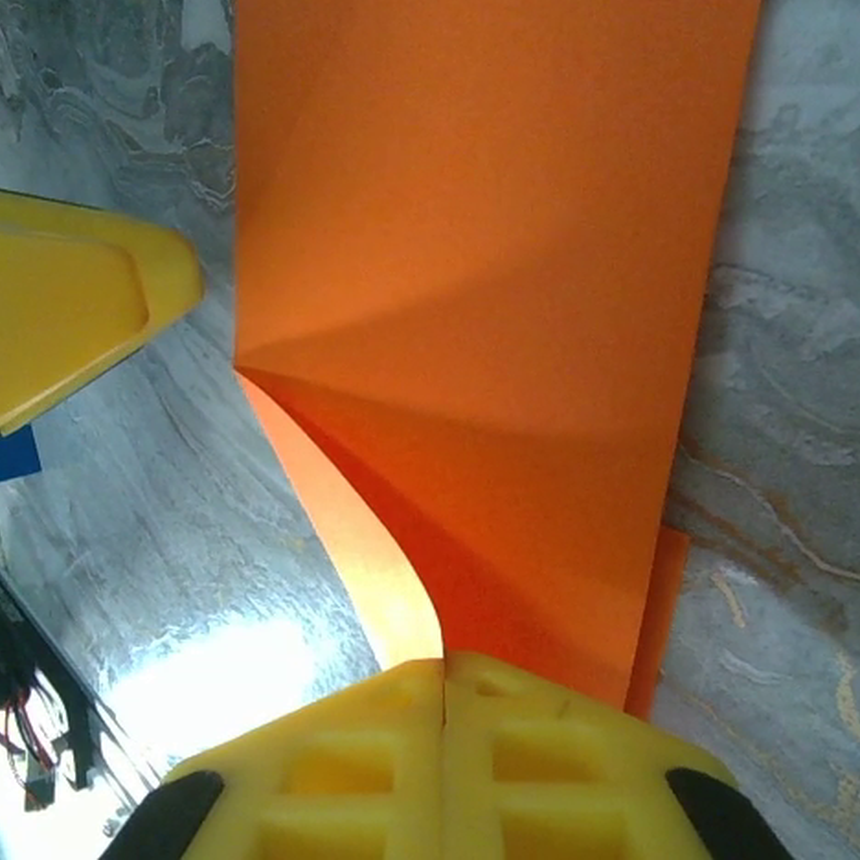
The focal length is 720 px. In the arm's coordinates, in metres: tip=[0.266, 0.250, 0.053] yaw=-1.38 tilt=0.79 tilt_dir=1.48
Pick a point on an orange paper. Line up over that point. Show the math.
Orange paper: pixel (484, 162)
Going straight down, the gripper lands at: (589, 597)
Error right in the image ~ -0.021 m
Error up in the image ~ 0.069 m
Image right, in the arm's axes = (cos(yaw), sin(yaw)) = (cos(-1.38), sin(-1.38)) = (0.190, -0.982)
Image up, in the arm's axes = (-sin(yaw), cos(yaw)) = (0.982, 0.190)
Move = error right * image right + error up * image up = -0.021 * (0.190, -0.982) + 0.069 * (0.982, 0.190) = (0.064, 0.034) m
New position = tip + move = (0.266, 0.250) + (0.064, 0.034) = (0.330, 0.284) m
Length of the move = sqrt(0.064**2 + 0.034**2) = 0.072 m
Lined up before the move (within 0.02 m)? 0.072 >= 0.02, so no
